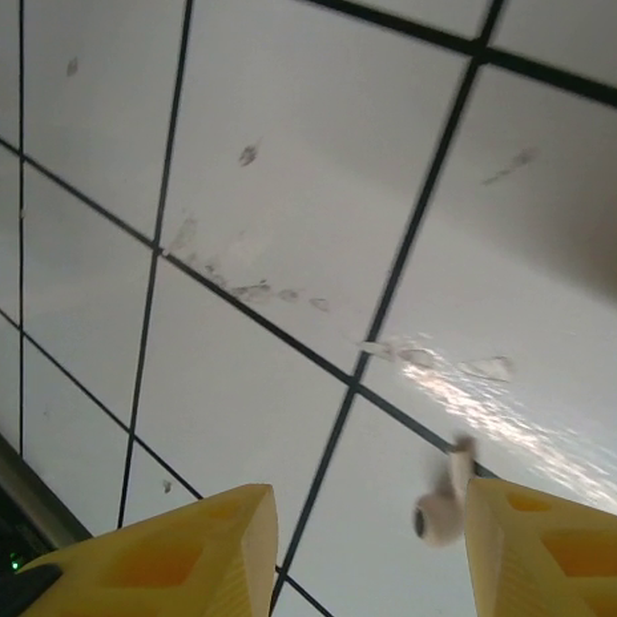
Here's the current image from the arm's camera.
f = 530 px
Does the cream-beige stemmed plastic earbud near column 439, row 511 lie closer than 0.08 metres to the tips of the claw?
yes
